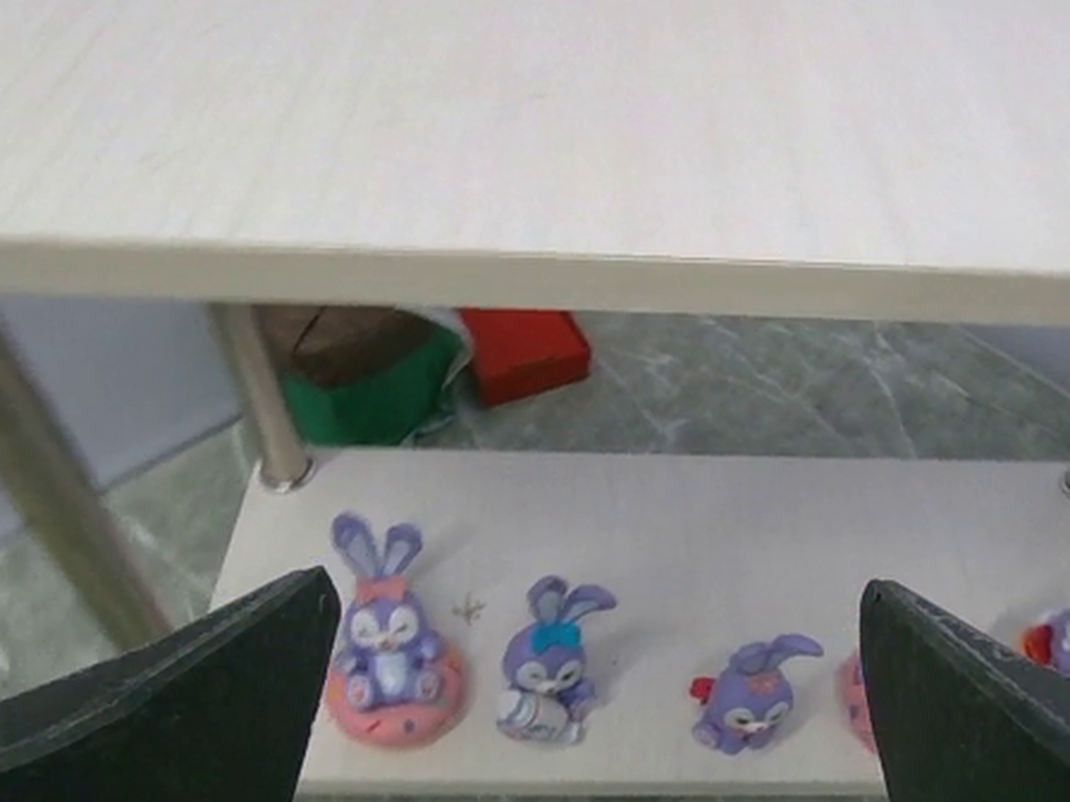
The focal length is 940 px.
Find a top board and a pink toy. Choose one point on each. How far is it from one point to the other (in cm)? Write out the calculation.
Top board: at (220, 103), depth ≈ 23.8 cm
Pink toy: at (397, 681), depth ≈ 41.8 cm
Difference across the image ≈ 18.6 cm
Depth difference = 41.8 - 23.8 = 18.0 cm
Total distance = sqrt(difference across the image^2 + depth difference^2) = sqrt(18.6^2 + 18.0^2) = 25.9 cm
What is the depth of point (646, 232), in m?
0.21
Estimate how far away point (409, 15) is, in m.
0.28
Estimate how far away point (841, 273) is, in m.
0.21
